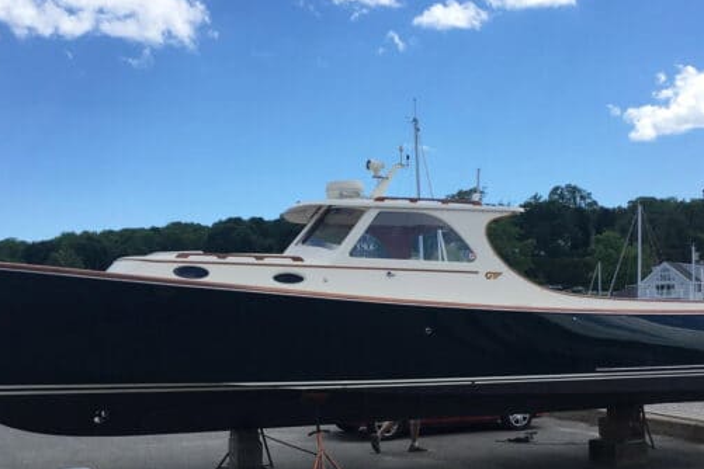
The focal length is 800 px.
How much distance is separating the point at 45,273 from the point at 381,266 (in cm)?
298

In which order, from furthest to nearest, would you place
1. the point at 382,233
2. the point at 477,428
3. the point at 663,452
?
the point at 477,428, the point at 663,452, the point at 382,233

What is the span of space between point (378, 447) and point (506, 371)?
2.71 m

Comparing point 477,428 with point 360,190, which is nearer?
point 360,190

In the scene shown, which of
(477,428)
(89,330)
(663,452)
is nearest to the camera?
(89,330)

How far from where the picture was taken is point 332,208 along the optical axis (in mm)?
7967

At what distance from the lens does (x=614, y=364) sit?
8111 millimetres

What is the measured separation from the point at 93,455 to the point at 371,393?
13.5 ft

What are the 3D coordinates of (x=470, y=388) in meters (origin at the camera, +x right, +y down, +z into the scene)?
(1.11, 1.44, 7.51)

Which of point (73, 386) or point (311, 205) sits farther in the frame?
point (311, 205)

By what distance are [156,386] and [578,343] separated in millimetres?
4078

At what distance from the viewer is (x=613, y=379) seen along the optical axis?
8.10m

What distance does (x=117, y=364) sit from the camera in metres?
6.54

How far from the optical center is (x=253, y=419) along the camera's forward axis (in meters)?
7.06

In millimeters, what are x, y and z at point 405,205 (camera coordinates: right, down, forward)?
(514, -274, 7821)

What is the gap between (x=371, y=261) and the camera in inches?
297

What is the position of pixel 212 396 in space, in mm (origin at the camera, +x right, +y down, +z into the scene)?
(-1199, 1399, 6823)

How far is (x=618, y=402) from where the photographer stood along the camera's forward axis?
8568 millimetres

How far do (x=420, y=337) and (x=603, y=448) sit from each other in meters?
3.15

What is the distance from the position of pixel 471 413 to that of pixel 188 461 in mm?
3441

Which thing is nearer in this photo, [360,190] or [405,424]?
[360,190]

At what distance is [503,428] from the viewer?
1162 centimetres

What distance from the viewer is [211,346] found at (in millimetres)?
6736
